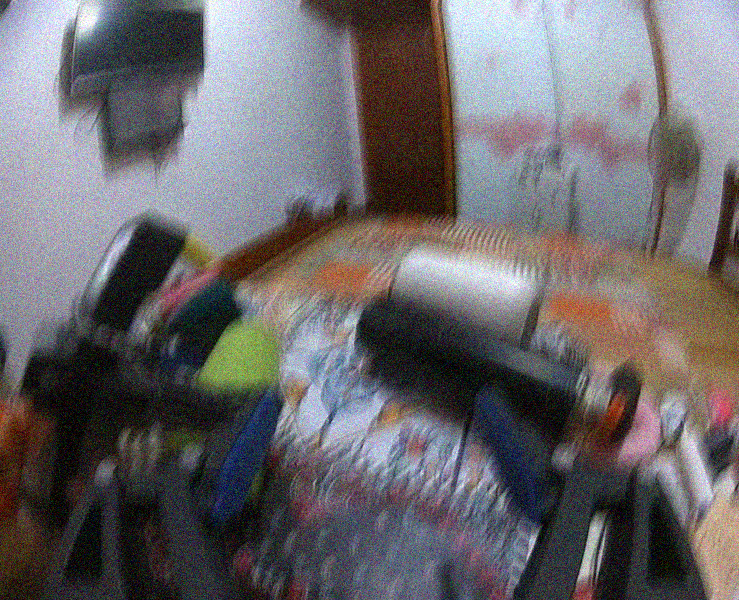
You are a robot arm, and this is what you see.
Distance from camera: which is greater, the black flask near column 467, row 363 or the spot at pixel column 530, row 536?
the black flask near column 467, row 363
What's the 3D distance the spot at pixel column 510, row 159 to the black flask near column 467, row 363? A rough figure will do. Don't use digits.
two hundred two centimetres
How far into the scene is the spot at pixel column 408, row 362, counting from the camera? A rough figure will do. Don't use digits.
twenty-four centimetres
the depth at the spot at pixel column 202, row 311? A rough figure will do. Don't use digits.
thirty-two centimetres
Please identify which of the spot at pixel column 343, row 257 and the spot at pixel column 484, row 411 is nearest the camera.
the spot at pixel column 484, row 411
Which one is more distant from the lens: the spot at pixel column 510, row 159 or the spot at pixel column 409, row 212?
the spot at pixel column 409, row 212
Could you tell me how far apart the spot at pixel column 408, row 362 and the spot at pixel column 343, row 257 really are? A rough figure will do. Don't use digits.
eighty-eight centimetres
